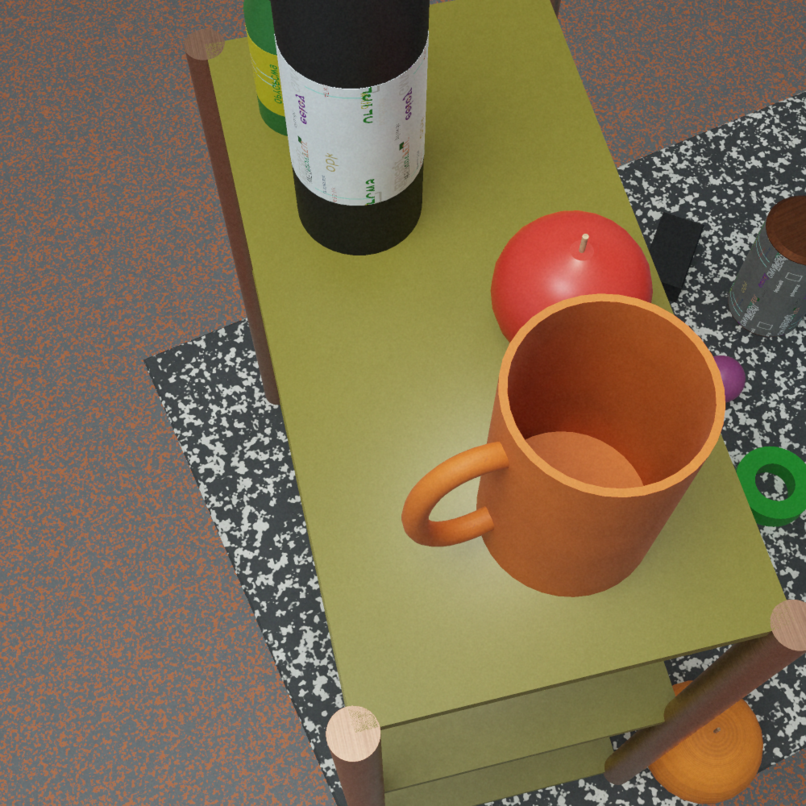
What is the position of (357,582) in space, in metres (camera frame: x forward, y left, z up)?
(0.467, 0.019, -0.073)

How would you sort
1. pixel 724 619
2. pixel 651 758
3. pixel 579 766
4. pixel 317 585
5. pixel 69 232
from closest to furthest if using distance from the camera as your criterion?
1. pixel 724 619
2. pixel 651 758
3. pixel 579 766
4. pixel 317 585
5. pixel 69 232

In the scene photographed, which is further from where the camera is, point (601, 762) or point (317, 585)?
point (317, 585)

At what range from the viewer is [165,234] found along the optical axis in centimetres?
204.1

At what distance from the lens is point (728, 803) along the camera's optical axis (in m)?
1.628

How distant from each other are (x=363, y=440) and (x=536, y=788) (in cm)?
43.1

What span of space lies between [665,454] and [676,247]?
0.589 m

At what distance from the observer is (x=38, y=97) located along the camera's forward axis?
85.54 inches

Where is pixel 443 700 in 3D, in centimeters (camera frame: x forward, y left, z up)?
(44.7, -1.6, -11.7)

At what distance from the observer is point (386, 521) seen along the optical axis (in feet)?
1.571

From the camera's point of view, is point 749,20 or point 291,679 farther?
point 749,20

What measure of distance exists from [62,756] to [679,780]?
113.9cm

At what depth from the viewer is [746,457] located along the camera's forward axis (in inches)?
36.20

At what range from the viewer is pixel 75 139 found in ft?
6.992

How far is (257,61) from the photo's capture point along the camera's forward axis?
52.8 centimetres

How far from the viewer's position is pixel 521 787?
0.819 meters

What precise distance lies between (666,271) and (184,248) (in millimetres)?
1221
